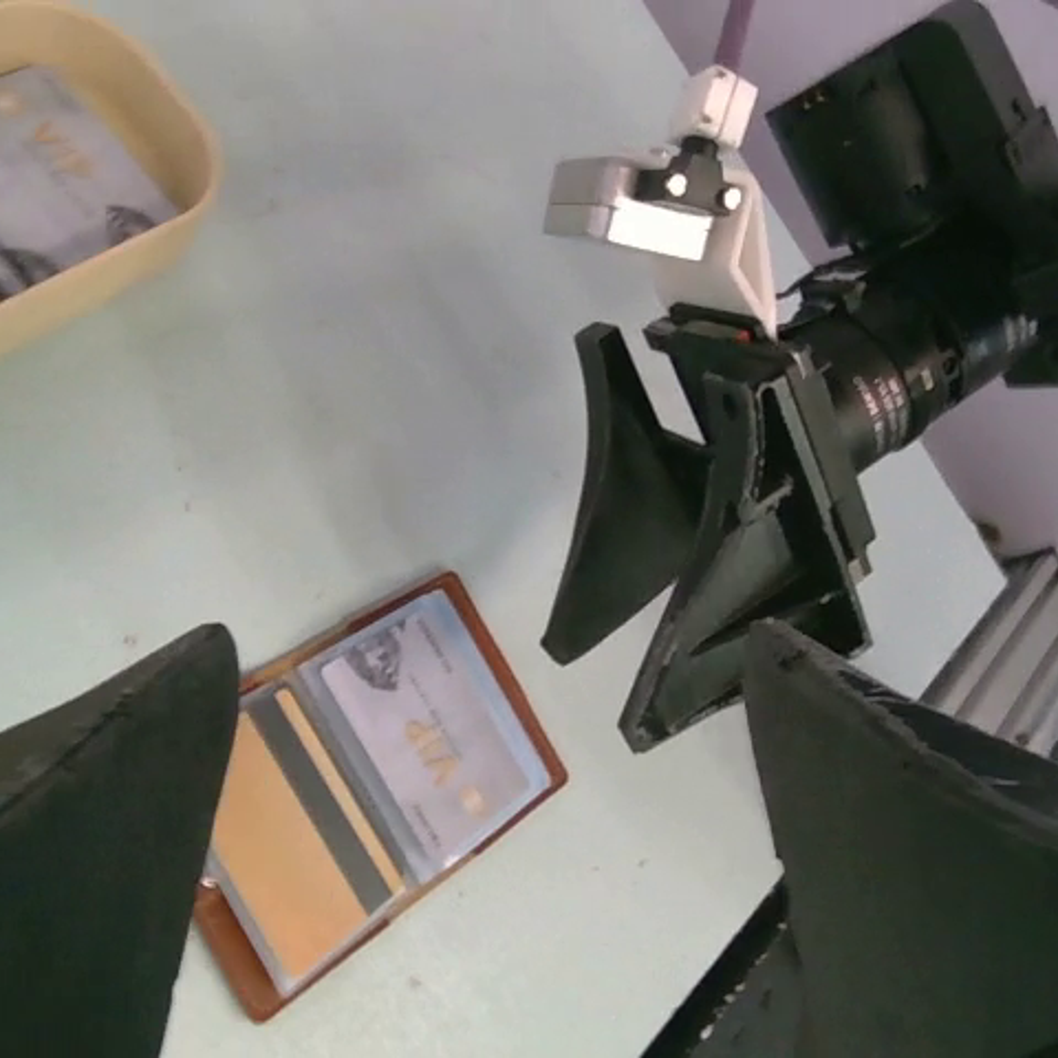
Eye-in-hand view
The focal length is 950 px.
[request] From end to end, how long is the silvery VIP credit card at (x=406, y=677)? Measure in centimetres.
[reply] It comes to about 9.4 centimetres.
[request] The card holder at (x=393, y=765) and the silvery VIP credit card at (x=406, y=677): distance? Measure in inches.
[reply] My estimate is 1.4 inches.
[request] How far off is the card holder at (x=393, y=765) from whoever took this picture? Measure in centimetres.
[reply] The camera is 35.8 centimetres from the card holder at (x=393, y=765).
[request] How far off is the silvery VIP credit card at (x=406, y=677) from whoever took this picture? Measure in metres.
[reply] It's roughly 0.373 metres from the lens.
